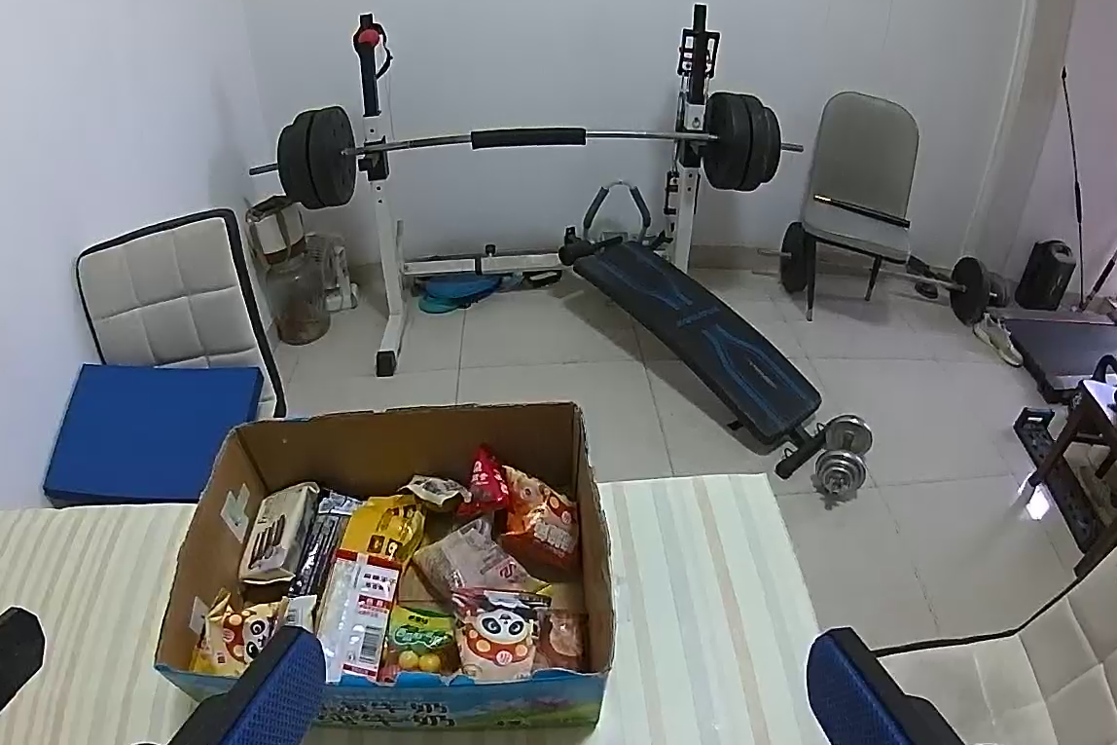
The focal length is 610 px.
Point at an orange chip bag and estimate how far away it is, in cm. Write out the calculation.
Pixel: (544, 523)
Endpoints: (538, 560), (543, 483)
Size in the image = √((543 − 538)² + (560 − 483)²) = 77 px
Real size ≈ 7.6 cm
Depth = focal length × real size / size in the image = 610 × 7.6 / 77 = 60.2 cm
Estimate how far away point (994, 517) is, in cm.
157.8
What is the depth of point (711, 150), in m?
1.895
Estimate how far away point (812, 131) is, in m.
2.028
